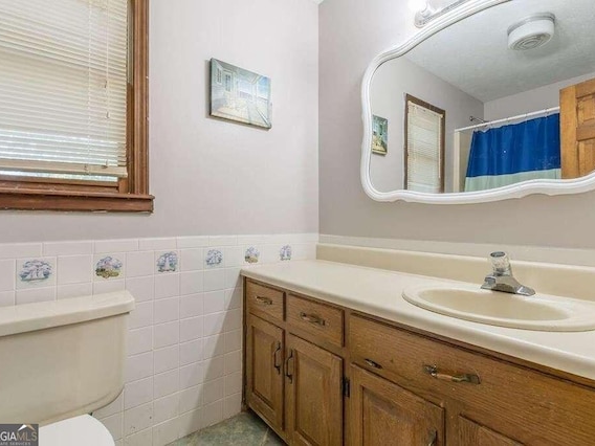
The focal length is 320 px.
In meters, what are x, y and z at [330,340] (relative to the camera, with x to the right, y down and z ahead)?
(0.12, 0.42, 1.12)

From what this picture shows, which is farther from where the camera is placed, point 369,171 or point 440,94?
point 369,171

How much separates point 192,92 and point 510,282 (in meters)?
1.51

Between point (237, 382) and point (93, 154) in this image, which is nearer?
point (93, 154)

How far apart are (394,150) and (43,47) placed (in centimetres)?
150

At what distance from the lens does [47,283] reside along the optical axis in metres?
1.17

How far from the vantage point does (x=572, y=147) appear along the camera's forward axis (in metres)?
1.01

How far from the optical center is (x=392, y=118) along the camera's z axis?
157cm

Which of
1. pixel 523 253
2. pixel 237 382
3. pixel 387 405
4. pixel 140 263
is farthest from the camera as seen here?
pixel 237 382

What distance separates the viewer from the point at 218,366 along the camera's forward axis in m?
1.58

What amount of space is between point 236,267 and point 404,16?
4.86ft

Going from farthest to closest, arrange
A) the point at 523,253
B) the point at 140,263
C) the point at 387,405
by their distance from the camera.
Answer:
the point at 140,263, the point at 523,253, the point at 387,405

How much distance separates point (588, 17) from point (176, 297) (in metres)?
1.85

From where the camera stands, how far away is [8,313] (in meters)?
1.01

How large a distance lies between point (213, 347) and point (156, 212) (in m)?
0.71

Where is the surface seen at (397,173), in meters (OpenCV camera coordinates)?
(0.49, -0.24, 1.53)

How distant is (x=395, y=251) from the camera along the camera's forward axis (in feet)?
4.92

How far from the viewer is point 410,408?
849 millimetres

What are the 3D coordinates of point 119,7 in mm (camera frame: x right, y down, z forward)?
(-740, -900, 1347)

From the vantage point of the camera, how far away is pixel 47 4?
1.21 meters

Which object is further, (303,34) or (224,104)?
(303,34)

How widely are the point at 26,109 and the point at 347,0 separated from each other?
1642 mm

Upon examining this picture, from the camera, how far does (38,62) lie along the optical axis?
1.19 metres
